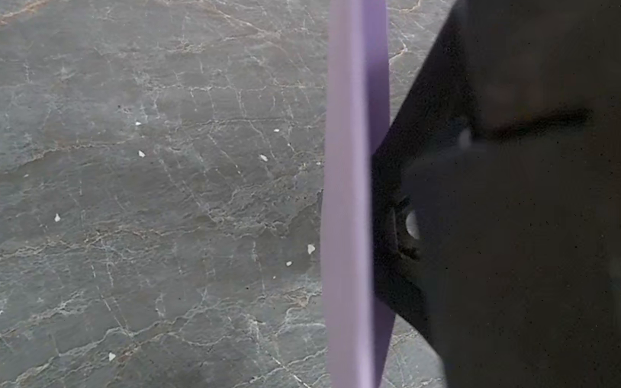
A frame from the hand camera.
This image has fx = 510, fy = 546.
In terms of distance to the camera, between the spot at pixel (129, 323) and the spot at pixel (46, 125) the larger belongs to the spot at pixel (46, 125).
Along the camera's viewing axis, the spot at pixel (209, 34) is 16 inches out.
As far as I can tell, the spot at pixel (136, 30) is 15 inches from the camera.
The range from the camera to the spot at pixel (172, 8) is 16 inches.
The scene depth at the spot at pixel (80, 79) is 14 inches.
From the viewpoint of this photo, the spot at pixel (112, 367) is 9 inches away.
